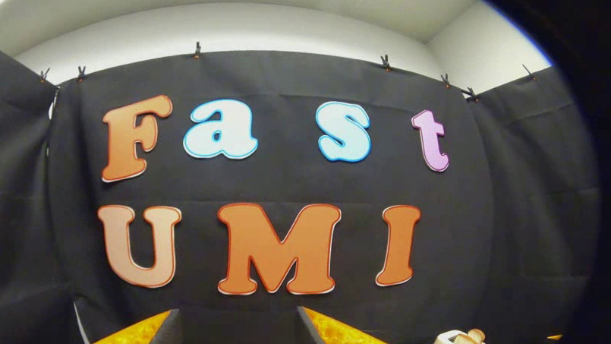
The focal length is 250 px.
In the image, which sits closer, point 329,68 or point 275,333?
point 275,333

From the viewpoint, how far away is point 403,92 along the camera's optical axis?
948 millimetres

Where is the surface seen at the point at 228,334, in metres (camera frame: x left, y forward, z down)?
(0.212, 0.584, 0.590)

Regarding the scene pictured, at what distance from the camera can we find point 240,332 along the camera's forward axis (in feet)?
1.95

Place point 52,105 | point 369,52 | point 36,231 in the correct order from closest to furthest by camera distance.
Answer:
point 36,231
point 52,105
point 369,52

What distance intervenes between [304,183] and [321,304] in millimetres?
444

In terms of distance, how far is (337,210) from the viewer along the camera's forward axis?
2.443ft

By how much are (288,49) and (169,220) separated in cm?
88.5

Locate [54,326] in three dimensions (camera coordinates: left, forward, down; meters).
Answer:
(0.826, 0.306, 0.583)

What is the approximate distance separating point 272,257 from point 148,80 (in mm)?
845

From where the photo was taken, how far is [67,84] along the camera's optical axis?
2.040 ft

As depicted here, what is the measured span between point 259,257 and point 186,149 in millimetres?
443

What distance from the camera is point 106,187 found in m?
0.61

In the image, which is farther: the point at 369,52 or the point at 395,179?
the point at 369,52

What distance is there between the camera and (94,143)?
2.035 feet

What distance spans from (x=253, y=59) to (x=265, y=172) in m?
0.51

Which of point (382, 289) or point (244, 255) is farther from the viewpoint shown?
point (382, 289)

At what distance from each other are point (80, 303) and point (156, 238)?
515mm

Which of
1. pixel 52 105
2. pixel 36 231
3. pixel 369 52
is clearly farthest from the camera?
pixel 369 52

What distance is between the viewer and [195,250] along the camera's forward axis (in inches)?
24.61

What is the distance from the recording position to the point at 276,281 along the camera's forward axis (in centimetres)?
65.6

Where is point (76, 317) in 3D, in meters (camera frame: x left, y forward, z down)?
(0.849, 0.441, 0.623)

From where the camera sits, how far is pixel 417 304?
74.4 centimetres
